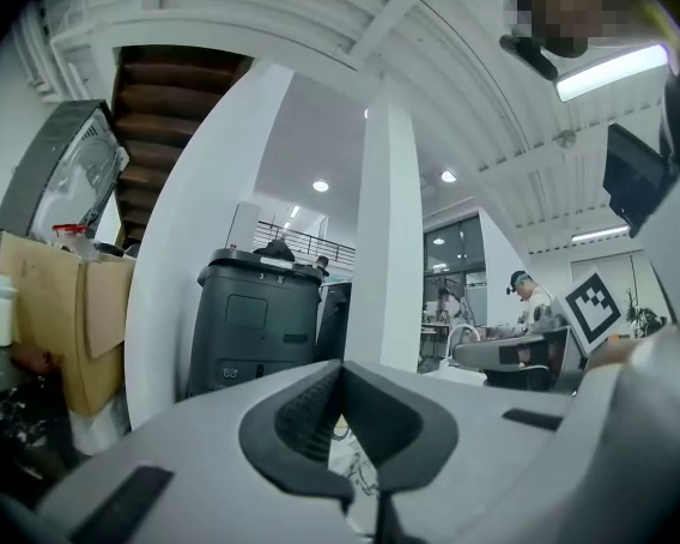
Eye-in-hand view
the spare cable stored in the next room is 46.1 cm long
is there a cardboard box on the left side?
yes, there is
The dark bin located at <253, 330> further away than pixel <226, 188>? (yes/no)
no
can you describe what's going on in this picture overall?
it's a wide, distorted view of an indoor workspace with white walls, a pillar and bright ceiling lights, seen from low down behind a gripper. there's a big dark container in the middle, a cardboard box on the left under a dark staircase, and a black and white square marker on the right. someone in a dark cap is standing further back on the right.
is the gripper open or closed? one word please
open
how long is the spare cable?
the spare cable is 46.1 cm long.
